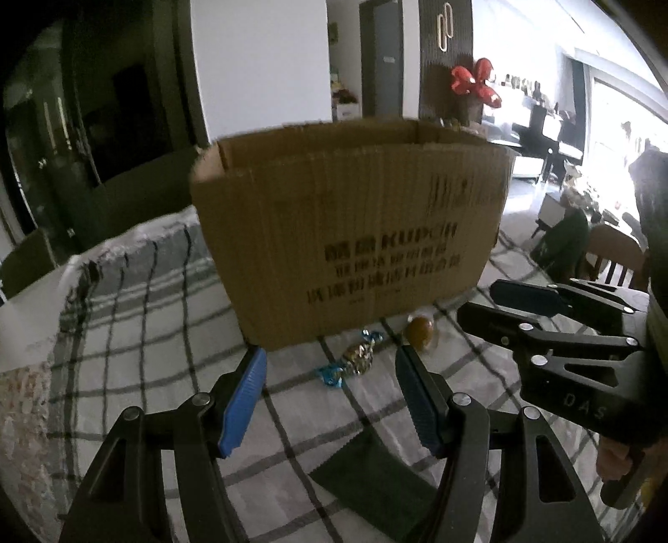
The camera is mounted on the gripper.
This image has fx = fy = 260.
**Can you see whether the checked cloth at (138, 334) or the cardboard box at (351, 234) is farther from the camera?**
the checked cloth

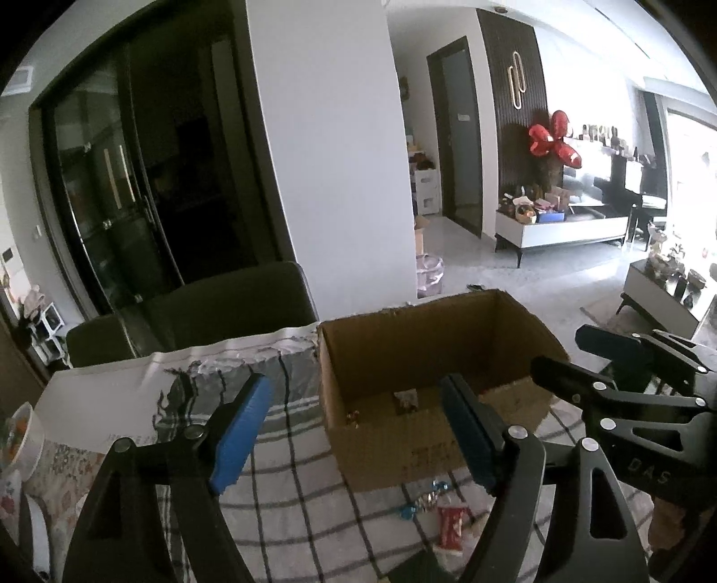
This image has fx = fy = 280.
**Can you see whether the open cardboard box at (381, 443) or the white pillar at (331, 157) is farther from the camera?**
the white pillar

